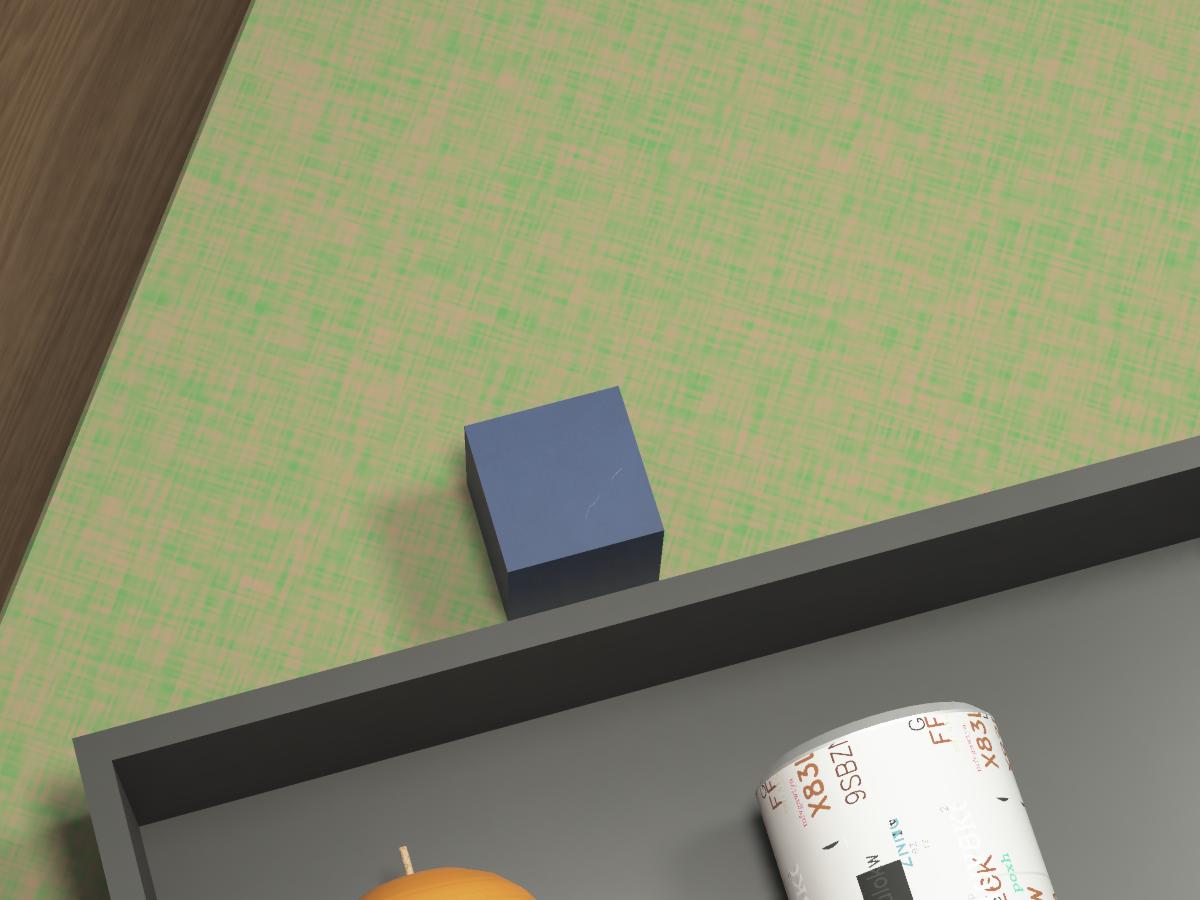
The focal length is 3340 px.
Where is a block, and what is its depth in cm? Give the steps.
Position in the image: (563, 503)
Opposite edges: (479, 525), (648, 480)
Size in pixels = √((648 - 479)² + (525 - 480)²) = 175 px
Physical size ≈ 5.6 cm
Distance from the camera = focal length × physical size / size in pixels = 3340 × 5.6 / 175 = 106.9 cm
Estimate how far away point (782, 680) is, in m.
1.036
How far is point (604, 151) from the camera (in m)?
1.105
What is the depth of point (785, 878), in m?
0.972
